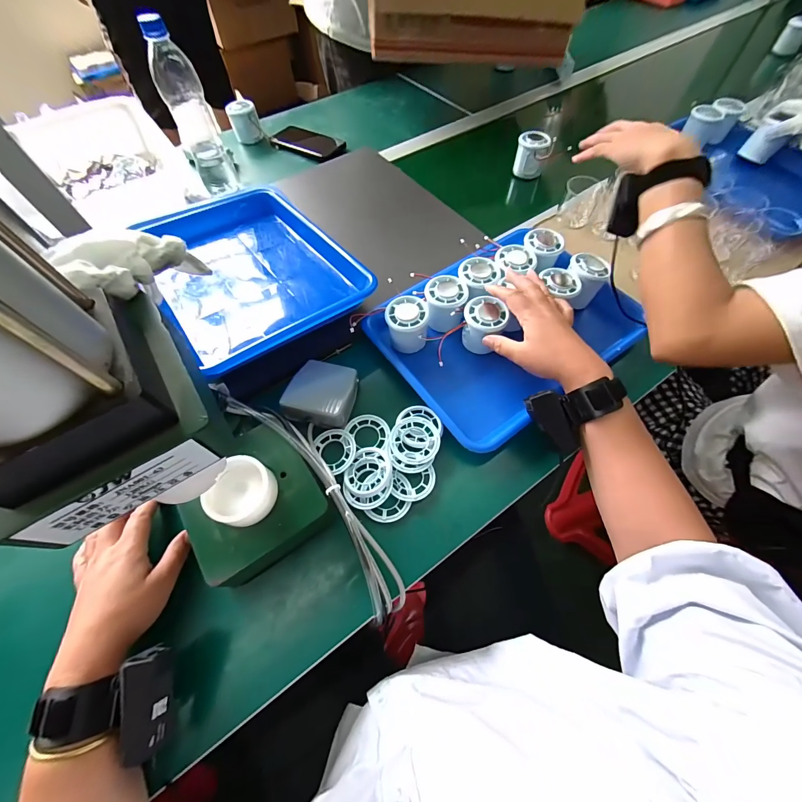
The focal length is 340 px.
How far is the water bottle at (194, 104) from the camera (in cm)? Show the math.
Edge pixels: (146, 10), (224, 194)
True span ≈ 34.2 cm
Span in pixels = √((224 − 146)² + (194 − 10)²) = 200 px
Depth = focal length × true span / span in pixels = 340 × 34.2 / 200 = 58.1 cm
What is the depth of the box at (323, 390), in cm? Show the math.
Edge pixels: (285, 389), (353, 407)
True span ≈ 8.9 cm
Span in pixels = √((353 − 285)² + (407 − 389)²) = 70 px
Depth = focal length × true span / span in pixels = 340 × 8.9 / 70 = 43.2 cm
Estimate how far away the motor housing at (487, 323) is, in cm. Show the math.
Edge pixels: (485, 295), (485, 354)
True span ≈ 7.8 cm
Span in pixels = 354 − 295 = 59 px
Depth = focal length × true span / span in pixels = 340 × 7.8 / 59 = 44.9 cm
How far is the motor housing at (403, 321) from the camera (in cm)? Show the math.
Edge pixels: (406, 295), (406, 353)
True span ≈ 7.9 cm
Span in pixels = 353 − 295 = 58 px
Depth = focal length × true span / span in pixels = 340 × 7.9 / 58 = 46.3 cm
